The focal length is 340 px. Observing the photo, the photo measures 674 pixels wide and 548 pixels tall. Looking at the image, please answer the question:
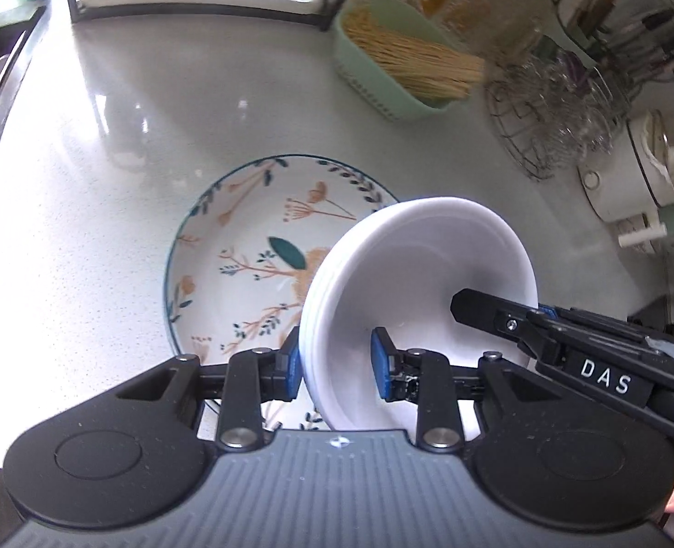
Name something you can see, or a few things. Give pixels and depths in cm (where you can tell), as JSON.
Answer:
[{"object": "flowered plate", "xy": [249, 241], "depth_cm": 22.9}, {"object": "white bowl", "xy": [415, 265], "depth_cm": 16.4}, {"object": "white cooker", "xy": [636, 168]}]

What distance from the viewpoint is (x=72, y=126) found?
0.203 m

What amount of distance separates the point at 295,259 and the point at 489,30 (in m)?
0.354

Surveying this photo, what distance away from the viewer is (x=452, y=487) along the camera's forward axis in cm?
4.8

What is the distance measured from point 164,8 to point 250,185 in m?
0.237

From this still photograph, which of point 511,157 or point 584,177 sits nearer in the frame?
point 511,157

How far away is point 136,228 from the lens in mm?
221

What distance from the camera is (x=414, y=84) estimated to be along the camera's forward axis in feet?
0.950

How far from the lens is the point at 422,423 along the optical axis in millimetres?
67

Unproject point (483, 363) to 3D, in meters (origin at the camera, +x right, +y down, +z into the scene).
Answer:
(0.044, 0.027, 0.095)

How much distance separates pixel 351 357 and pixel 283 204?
130 mm

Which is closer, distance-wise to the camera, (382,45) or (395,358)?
(395,358)

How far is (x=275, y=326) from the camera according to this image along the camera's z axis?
0.228 metres

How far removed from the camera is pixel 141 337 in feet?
0.692

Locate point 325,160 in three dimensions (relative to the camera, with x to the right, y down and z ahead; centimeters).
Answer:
(-0.8, -7.8, 23.2)

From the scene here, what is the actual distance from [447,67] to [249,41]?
7.73 inches

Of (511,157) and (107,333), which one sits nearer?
(107,333)

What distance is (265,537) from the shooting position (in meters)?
0.039
